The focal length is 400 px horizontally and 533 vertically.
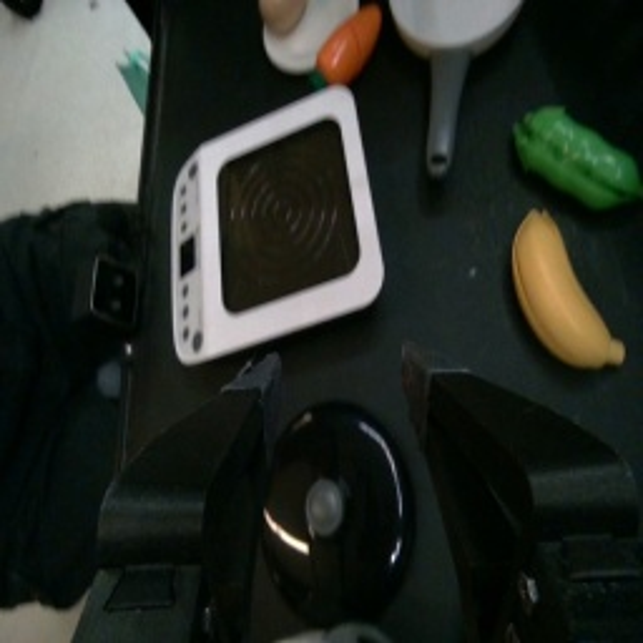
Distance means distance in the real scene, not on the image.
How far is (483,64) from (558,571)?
357 millimetres

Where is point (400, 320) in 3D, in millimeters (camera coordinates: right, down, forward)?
(62, -1, 308)

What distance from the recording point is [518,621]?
0.254 ft

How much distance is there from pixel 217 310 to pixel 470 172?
0.224 meters

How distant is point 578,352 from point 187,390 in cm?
30.2

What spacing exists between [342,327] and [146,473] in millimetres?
248

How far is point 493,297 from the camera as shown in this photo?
0.958ft

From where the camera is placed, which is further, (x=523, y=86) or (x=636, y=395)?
(x=523, y=86)

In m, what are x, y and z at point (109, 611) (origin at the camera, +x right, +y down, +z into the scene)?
(-0.036, 0.037, 0.066)

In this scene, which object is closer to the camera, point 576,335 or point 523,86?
point 576,335

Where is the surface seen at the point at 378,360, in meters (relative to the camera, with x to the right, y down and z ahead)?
(0.044, 0.022, 0.306)

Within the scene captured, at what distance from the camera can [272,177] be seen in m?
0.344

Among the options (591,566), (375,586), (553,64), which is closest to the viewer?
(591,566)

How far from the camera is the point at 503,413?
0.299 feet

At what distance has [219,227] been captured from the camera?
0.345 meters

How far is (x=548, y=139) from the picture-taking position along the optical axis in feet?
0.933

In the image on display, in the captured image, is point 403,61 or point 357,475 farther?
point 403,61

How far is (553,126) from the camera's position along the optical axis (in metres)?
0.284

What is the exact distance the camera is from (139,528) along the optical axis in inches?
2.77

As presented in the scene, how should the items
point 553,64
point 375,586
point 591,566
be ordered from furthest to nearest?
point 553,64 > point 375,586 > point 591,566

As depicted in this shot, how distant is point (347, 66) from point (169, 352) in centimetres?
25.6

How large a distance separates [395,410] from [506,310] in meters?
0.098

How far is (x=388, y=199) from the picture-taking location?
0.337m
